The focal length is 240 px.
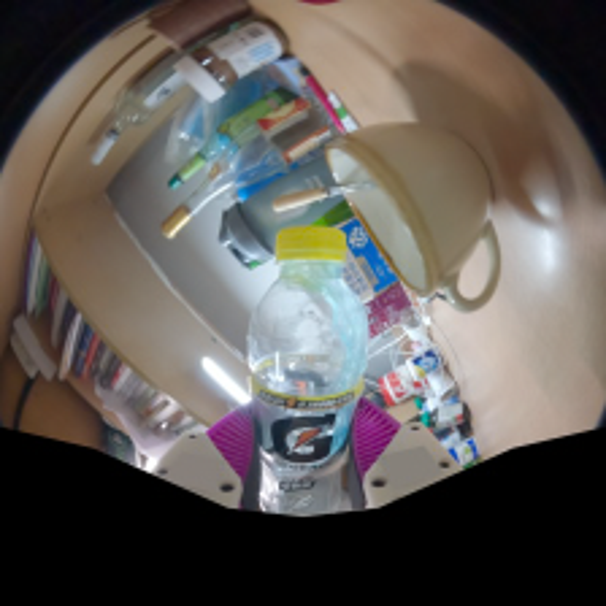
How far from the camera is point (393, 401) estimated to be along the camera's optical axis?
61.8 centimetres

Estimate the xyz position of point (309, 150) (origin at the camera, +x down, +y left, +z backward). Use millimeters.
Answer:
(-203, -7, -270)

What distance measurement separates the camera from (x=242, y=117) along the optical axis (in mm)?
257

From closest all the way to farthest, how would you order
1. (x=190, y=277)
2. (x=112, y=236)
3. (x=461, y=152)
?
(x=461, y=152) → (x=112, y=236) → (x=190, y=277)

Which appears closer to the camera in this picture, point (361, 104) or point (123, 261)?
point (361, 104)

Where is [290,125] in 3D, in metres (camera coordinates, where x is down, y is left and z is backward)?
(-0.223, 0.017, -0.238)

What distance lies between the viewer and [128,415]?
43.7 centimetres

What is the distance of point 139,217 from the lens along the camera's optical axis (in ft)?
1.811

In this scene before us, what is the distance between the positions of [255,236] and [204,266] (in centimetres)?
40.7

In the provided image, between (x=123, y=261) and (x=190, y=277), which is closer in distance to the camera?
(x=123, y=261)

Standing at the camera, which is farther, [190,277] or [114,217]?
[190,277]

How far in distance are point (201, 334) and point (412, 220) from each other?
556 mm

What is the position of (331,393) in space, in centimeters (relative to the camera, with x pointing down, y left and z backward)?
(3.9, -1.1, -9.4)

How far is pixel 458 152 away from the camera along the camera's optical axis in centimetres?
7.2

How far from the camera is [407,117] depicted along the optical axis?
0.369 ft

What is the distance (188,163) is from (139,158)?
403 mm

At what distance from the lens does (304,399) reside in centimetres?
9.3

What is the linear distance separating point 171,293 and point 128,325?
185mm

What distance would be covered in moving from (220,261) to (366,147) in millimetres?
625

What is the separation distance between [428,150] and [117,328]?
1.500ft

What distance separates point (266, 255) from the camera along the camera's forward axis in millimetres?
329

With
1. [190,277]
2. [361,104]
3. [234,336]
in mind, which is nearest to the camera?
[361,104]

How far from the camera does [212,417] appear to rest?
15.75 inches
